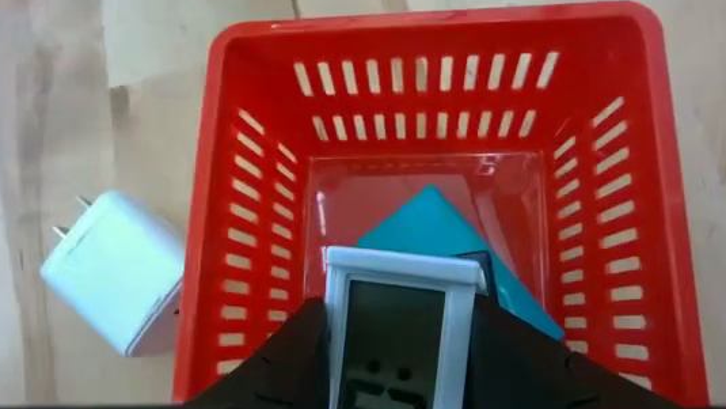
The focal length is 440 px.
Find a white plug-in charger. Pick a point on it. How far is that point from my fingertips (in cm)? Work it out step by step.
Where the fingertips would meet: at (403, 313), depth ≈ 11.0 cm
White plug-in charger: at (111, 268), depth ≈ 13.7 cm
Ahead = object depth - fingertip depth = 13.7 - 11.0 = 2.7 cm
Right of the fingertips ≈ -8.9 cm
Down from the fingertips ≈ -0.9 cm
Straight-line distance = √(ahead² + right² + down²) = √(2.7² + (-8.9)² + (-0.9)²) = 9.3 cm
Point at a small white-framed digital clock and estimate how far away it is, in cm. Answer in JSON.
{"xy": [399, 295], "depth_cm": 9.3}
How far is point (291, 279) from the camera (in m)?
0.148
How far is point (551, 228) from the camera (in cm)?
14.5
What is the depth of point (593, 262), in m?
0.120
